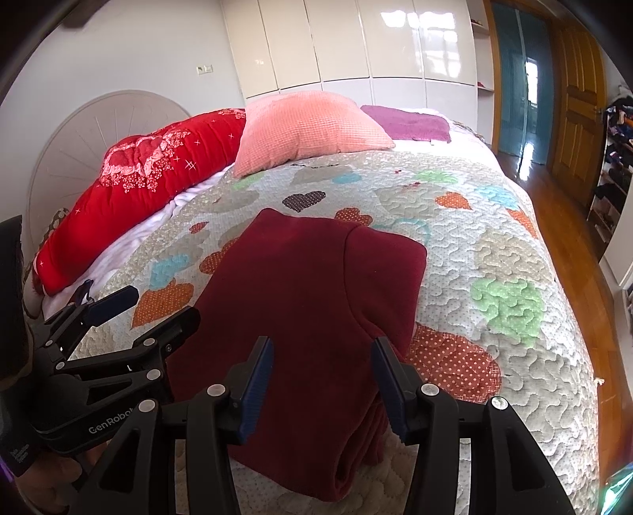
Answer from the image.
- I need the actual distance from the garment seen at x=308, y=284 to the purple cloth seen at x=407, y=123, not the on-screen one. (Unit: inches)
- about 31.8 inches
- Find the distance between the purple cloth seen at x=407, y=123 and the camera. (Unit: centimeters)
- about 67.8 centimeters
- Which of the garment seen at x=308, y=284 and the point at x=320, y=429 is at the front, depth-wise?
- the point at x=320, y=429
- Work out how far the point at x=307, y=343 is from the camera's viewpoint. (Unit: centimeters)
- about 15.1 centimeters
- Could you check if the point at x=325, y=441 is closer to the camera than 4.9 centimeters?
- no
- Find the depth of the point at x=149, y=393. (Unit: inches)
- about 3.1 inches
